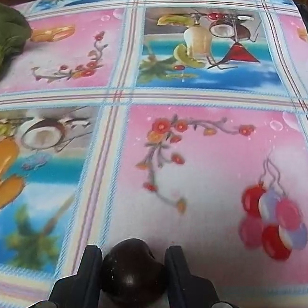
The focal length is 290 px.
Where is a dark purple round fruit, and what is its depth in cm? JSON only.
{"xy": [132, 279], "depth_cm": 10.4}
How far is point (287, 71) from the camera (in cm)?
21.4
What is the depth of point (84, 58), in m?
0.250
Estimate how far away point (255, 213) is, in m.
0.140
